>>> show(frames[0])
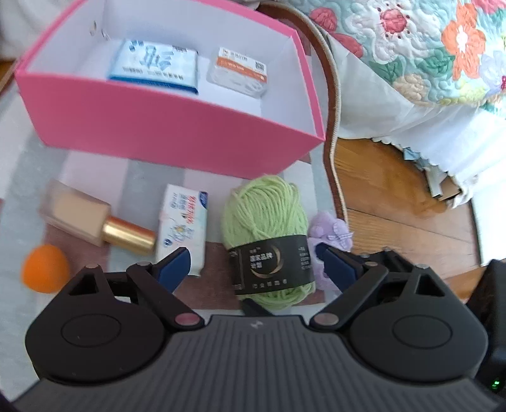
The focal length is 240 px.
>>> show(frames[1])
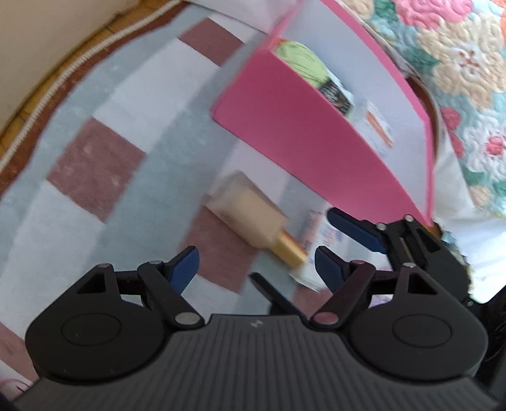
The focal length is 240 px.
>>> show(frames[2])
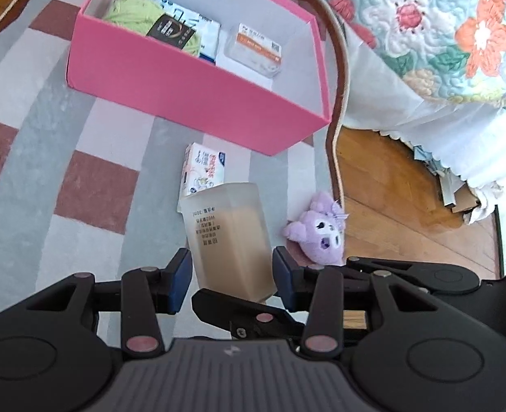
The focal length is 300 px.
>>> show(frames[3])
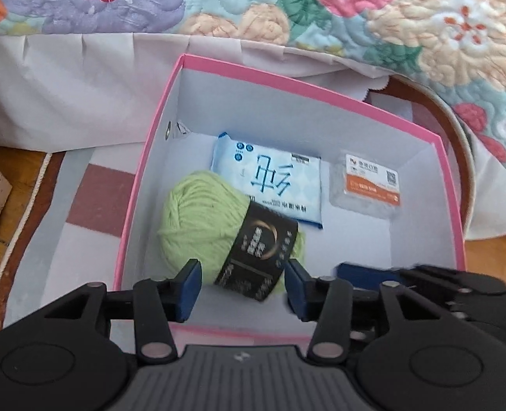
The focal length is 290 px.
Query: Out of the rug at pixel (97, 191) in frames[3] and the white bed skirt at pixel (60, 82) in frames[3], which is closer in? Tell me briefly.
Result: The white bed skirt is in front.
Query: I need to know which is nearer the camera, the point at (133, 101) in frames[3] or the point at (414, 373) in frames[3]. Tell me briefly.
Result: It's the point at (414, 373) in frames[3].
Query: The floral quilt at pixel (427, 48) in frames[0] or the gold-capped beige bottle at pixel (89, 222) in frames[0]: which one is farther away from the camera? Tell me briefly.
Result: The floral quilt.
